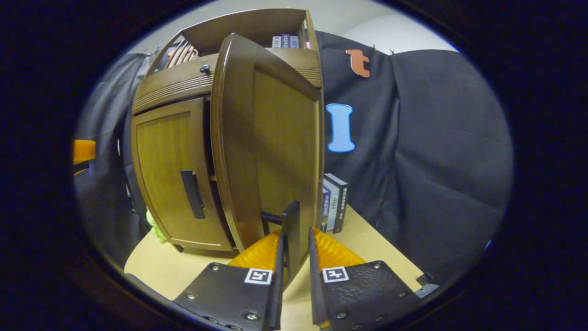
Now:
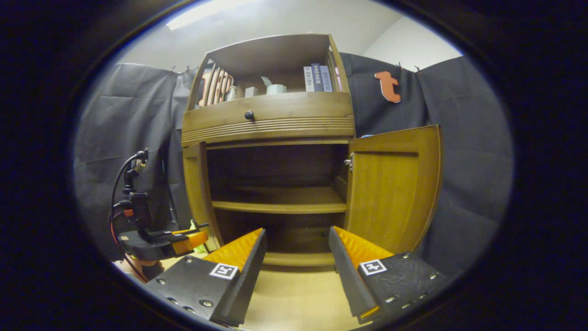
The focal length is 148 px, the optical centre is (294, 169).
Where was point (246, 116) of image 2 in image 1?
[201, 70]
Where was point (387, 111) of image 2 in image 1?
[355, 84]
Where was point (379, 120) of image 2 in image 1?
[346, 91]
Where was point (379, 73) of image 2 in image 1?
[350, 50]
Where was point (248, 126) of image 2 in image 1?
[202, 80]
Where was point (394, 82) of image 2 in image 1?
[365, 60]
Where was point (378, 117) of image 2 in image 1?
[345, 88]
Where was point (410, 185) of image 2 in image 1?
moved
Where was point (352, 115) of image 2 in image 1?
[319, 69]
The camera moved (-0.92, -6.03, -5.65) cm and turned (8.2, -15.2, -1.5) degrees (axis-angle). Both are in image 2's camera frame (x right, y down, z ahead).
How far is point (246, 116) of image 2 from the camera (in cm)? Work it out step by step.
Match in image 1: (201, 70)
Lens distortion: too large to triangulate
Depth by eye ≈ 32.4 cm
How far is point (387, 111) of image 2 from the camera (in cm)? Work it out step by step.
Match in image 1: (355, 84)
Lens distortion: too large to triangulate
Depth by eye ≈ 66.3 cm
